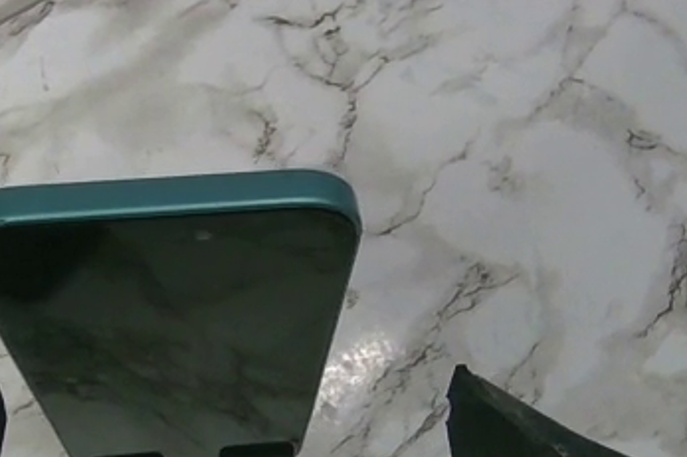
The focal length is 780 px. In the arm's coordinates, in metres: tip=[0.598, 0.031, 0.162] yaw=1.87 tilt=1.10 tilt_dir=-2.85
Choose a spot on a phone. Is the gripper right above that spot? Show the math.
Phone: at (163, 311)
Going straight down, the gripper lands at: (227, 421)
Gap right in the image: about -0.012 m
Gap up in the image: about 0.018 m
Image right, in the arm's axes = (cos(yaw), sin(yaw)) = (cos(1.87), sin(1.87)) = (-0.295, 0.956)
Image up, in the arm's axes = (-sin(yaw), cos(yaw)) = (-0.956, -0.295)
Move = gap right * image right + gap up * image up = -0.012 * (-0.295, 0.956) + 0.018 * (-0.956, -0.295) = (-0.014, -0.017) m
Goal = tip + move = (0.598, 0.031) + (-0.014, -0.017) = (0.584, 0.014) m
Distance to move = sqrt((-0.014)^2 + (-0.017)^2) = 0.022 m
Lined up (within 0.02 m)? 0.022 >= 0.02, so no
